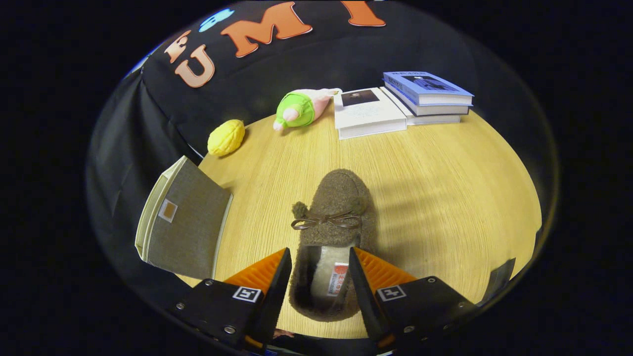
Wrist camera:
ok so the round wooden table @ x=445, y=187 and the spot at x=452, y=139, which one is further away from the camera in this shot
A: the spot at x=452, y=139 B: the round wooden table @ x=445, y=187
A
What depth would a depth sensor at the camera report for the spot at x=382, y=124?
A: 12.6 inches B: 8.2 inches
A
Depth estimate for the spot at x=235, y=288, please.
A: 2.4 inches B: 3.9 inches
A
